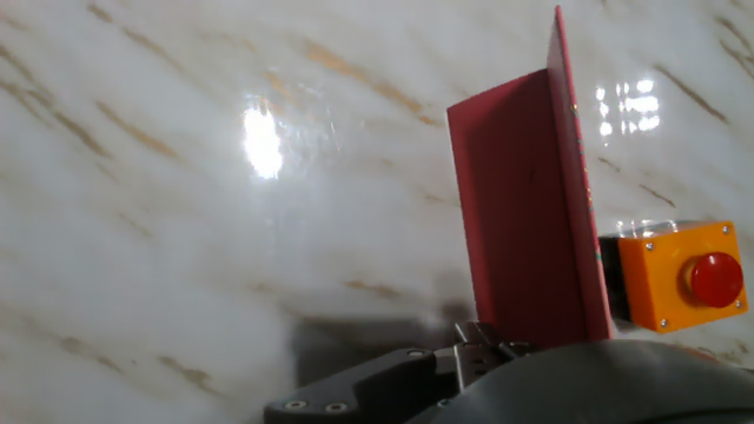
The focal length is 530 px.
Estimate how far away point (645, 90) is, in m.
0.465
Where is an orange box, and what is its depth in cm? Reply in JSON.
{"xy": [672, 280], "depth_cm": 39.6}
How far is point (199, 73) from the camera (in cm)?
40.4
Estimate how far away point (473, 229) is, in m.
0.432
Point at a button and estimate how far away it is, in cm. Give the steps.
Position in the image: (713, 279)
Opposite edges: (716, 252), (716, 306)
Span in pixels = 306 - 252 = 54 px
Actual span ~ 3.9 cm
Distance = focal length * actual span / span in pixels = 530 * 3.9 / 54 = 38.3 cm
